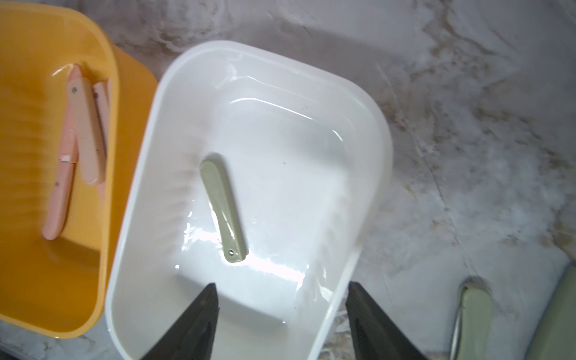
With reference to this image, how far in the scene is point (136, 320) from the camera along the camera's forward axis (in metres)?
0.172

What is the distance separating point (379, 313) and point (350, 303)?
0.78 inches

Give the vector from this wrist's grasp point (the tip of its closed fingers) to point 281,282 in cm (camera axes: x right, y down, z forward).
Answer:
(-0.3, 4.7, 10.9)

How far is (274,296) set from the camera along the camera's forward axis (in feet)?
0.678

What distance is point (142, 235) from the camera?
0.543ft

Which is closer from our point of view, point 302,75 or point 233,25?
point 302,75

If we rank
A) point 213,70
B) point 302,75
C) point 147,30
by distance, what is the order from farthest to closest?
point 147,30
point 213,70
point 302,75

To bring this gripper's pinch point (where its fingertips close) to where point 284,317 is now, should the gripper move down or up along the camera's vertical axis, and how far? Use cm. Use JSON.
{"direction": "down", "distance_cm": 7.9}

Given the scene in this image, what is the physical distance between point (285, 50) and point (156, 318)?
25.9 cm

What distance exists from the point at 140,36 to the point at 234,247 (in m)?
0.222

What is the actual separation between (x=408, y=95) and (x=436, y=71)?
0.028m

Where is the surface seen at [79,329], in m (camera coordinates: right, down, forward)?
(-0.168, 0.115, 0.165)

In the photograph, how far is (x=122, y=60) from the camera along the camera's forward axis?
15.0 cm

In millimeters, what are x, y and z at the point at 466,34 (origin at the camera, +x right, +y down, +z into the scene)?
(151, -112, 167)

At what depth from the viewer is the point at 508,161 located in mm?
170

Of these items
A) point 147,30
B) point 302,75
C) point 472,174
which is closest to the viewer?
point 302,75

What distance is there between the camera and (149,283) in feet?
0.614

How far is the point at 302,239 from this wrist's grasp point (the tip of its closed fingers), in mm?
104

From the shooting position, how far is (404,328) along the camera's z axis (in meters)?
0.194

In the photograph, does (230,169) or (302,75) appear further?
(230,169)

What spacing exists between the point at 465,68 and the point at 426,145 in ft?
0.215

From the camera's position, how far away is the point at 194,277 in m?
0.217

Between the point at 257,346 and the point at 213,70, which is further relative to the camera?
the point at 257,346

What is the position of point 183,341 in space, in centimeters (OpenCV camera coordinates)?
(-3.2, 4.7, 6.3)

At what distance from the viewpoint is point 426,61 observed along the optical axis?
173mm

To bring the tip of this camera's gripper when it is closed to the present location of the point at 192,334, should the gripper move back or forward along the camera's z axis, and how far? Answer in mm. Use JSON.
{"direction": "back", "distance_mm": 26}

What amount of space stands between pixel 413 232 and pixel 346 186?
0.073 metres
